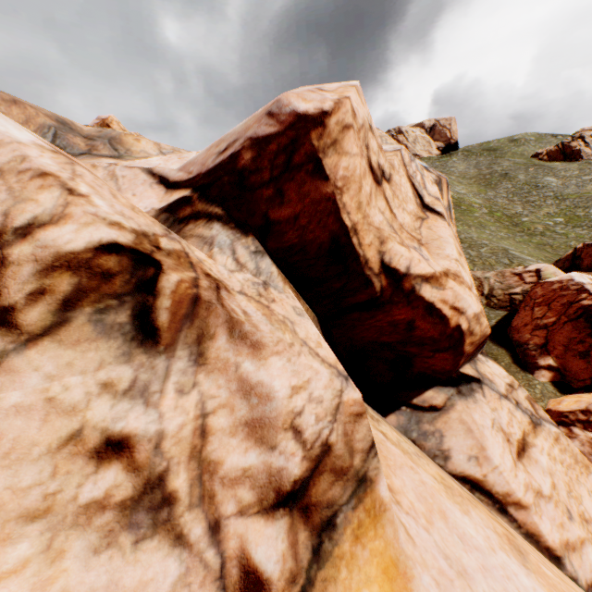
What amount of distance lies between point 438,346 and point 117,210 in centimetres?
790

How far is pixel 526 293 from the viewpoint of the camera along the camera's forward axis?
2127 cm

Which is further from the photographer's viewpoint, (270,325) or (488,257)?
(488,257)

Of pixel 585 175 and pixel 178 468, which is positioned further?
pixel 585 175

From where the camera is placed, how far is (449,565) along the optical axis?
433cm

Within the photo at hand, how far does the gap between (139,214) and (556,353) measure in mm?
19964

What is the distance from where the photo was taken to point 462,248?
3031 centimetres

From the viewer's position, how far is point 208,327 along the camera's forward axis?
4.41m

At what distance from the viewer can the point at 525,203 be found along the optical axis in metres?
44.9

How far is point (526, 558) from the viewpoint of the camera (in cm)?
502

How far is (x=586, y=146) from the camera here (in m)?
57.1

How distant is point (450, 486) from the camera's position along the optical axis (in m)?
5.94

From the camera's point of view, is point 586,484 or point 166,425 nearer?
point 166,425

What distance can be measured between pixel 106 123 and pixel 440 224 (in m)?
30.7

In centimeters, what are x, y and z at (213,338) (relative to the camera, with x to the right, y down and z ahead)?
(-125, 63, 445)

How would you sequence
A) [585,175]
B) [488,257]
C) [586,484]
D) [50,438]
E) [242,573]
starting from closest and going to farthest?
[50,438]
[242,573]
[586,484]
[488,257]
[585,175]

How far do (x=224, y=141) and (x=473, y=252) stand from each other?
29643mm

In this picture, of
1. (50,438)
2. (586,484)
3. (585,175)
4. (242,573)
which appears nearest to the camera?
(50,438)

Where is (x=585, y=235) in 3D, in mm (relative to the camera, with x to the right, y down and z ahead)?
(31840, -6652, 32500)

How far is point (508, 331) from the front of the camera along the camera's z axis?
19.1 m

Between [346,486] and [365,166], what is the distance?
662 cm

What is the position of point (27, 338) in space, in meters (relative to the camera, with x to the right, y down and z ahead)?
(-3.07, 0.48, 3.38)

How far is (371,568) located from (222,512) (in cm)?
227
